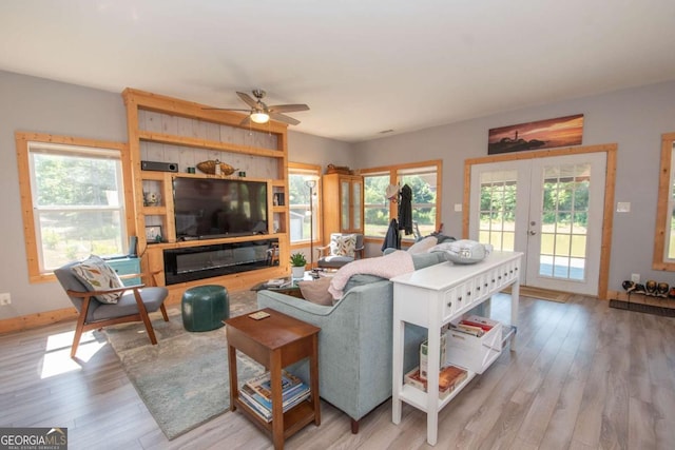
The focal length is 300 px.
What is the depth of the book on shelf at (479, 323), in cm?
216.7
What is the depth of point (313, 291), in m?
1.98
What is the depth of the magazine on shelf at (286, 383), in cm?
179.8
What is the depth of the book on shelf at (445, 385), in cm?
178.7
